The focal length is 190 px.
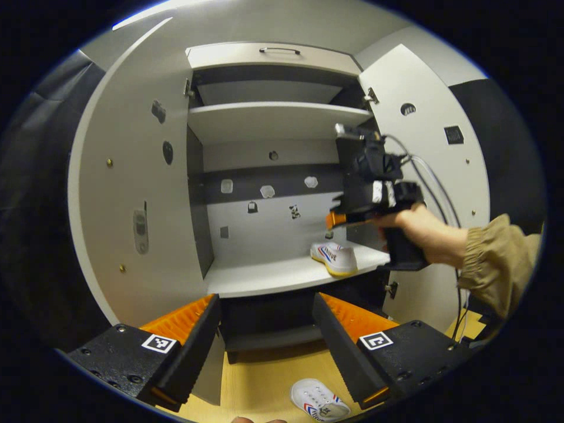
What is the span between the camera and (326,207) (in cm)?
63.9

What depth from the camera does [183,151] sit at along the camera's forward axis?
292 millimetres

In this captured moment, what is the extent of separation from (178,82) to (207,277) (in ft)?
1.641

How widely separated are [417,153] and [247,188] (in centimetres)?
48.7

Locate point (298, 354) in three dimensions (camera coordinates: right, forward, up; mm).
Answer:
(68, 444, -529)

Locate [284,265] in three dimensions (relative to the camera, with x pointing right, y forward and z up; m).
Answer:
(0.008, 0.500, -0.171)

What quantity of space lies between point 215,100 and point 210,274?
60.9cm

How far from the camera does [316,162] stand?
614 mm

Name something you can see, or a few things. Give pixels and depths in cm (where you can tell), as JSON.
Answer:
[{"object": "shoe cabinet", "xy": [271, 53]}, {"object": "wooden floor", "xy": [259, 382]}, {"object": "cabinet shelf", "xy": [265, 276], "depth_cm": 43.0}]

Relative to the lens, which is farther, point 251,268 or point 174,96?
point 251,268

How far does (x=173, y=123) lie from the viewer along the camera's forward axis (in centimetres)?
23.5

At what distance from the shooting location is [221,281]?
39.8 centimetres

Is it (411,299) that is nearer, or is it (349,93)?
(411,299)

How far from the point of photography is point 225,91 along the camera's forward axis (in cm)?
45.0

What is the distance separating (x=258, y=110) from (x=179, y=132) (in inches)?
7.21

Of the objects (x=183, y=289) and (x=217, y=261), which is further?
(x=217, y=261)

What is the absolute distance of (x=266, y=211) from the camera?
0.596 meters

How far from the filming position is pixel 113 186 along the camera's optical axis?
102mm
